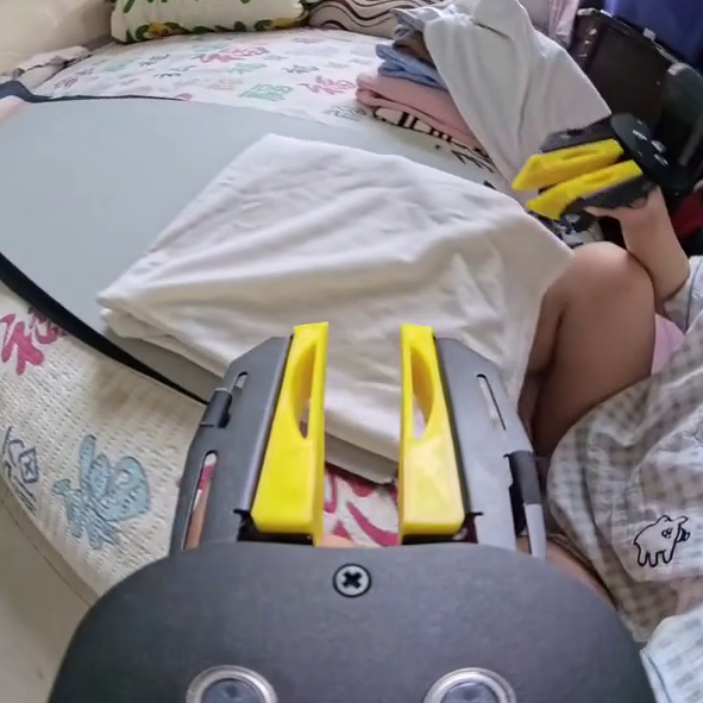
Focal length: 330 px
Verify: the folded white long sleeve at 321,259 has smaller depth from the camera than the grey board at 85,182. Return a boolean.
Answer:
true
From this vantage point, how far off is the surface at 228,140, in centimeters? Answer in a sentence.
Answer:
The distance from the camera to the surface at 228,140 is 44 centimeters.
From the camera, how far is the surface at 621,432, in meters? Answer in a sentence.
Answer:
Looking through the camera, the surface at 621,432 is about 0.34 meters away.
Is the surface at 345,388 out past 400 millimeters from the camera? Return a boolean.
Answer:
false
